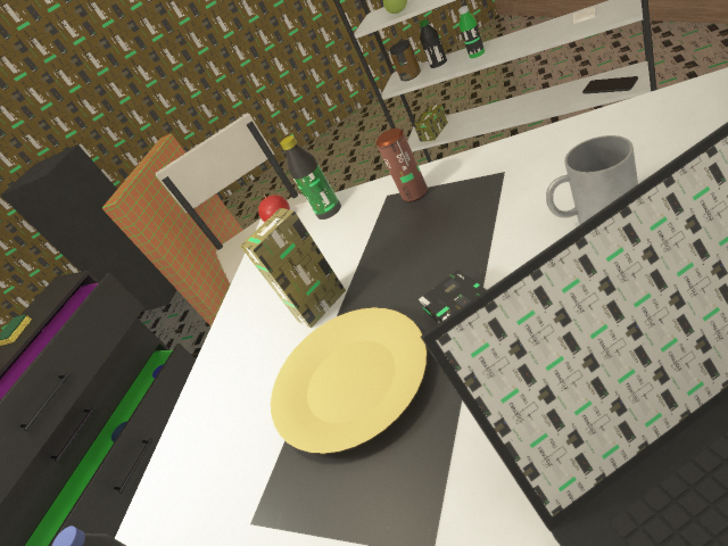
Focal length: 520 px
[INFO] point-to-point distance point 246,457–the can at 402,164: 0.55 m
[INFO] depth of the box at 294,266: 0.80 m
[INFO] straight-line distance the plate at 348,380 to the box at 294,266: 0.20 m
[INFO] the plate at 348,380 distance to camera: 0.73 m
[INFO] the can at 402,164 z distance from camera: 0.94 m
